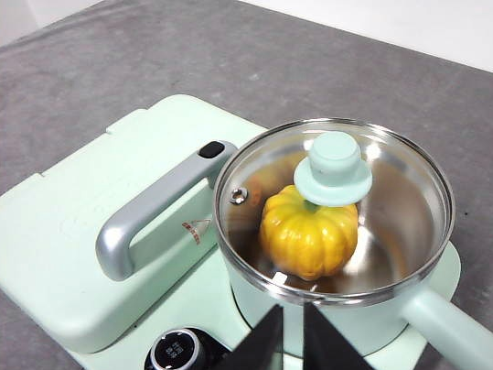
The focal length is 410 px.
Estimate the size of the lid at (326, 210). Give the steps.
Actual size ≈ 15.2 cm
Edge pixels: (215, 206), (454, 215)
Size in the image = √((454 − 215)² + (215 − 206)²) = 239 px
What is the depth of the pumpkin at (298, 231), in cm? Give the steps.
Actual size ≈ 7.5 cm
Edge pixels: (261, 220), (354, 249)
Size in the image = √((354 − 261)² + (249 − 220)²) = 97 px
Distance = focal length × actual size / size in the image = 410 × 7.5 / 97 = 31.7 cm
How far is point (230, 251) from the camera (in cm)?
24.4
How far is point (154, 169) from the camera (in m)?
0.38
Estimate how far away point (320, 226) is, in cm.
30.8
